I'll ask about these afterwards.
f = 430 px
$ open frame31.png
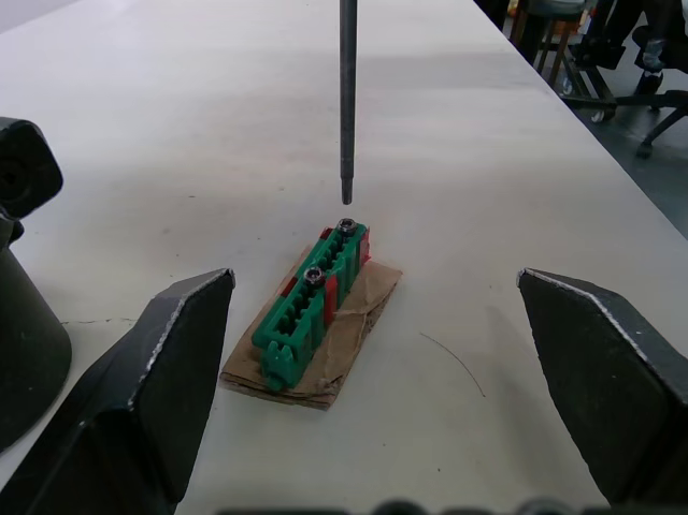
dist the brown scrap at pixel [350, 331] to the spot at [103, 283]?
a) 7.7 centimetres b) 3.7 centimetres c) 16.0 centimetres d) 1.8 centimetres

a

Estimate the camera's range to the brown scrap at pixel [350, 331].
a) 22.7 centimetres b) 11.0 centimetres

b

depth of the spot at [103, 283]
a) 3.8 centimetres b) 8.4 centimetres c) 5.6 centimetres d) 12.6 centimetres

d

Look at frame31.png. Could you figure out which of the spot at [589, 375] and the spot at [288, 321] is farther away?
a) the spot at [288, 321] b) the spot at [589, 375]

a

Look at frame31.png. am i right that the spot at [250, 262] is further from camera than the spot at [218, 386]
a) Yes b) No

a

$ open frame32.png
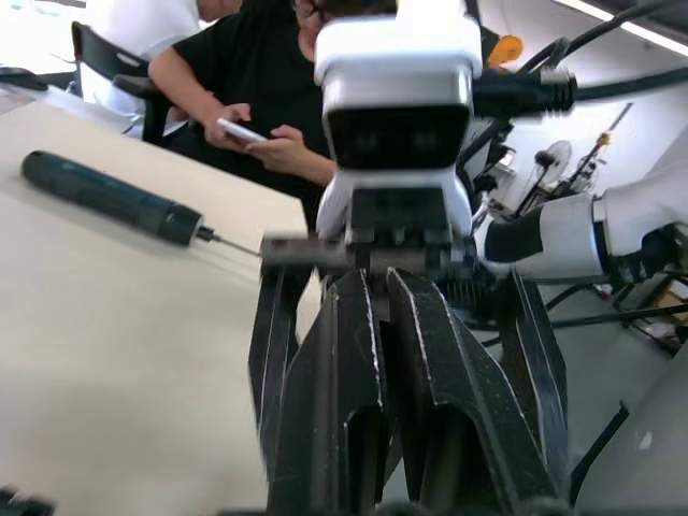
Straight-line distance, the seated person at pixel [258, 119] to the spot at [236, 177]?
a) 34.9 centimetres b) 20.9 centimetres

b

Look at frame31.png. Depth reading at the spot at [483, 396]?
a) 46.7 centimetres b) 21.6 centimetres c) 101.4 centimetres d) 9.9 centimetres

d

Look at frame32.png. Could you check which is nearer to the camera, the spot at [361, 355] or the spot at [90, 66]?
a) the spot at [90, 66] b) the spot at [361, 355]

b

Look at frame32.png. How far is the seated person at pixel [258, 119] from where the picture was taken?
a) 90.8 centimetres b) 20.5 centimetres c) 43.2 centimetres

a

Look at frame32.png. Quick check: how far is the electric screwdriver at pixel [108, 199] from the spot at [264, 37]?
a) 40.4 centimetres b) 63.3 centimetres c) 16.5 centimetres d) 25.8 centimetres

b

